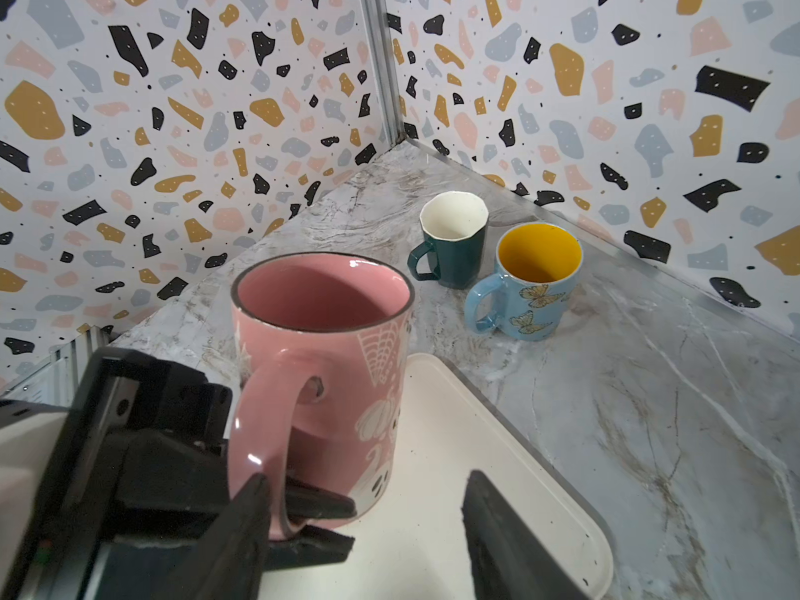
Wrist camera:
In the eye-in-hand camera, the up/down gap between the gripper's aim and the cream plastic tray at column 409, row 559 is 28 cm down.
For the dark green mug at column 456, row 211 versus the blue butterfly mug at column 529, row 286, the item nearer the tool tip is the blue butterfly mug.
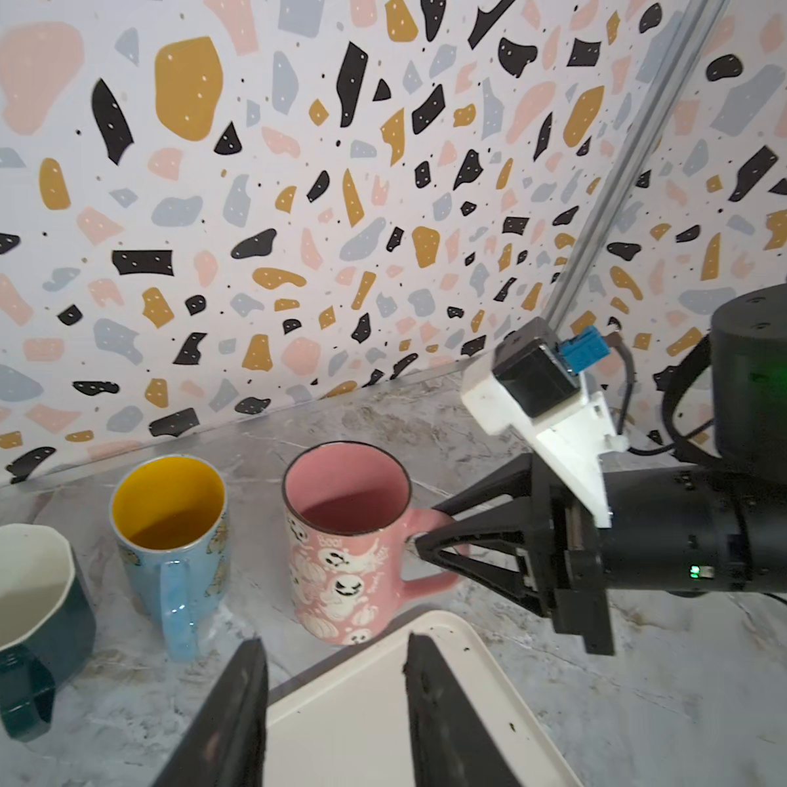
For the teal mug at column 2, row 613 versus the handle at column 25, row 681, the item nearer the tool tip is the handle.
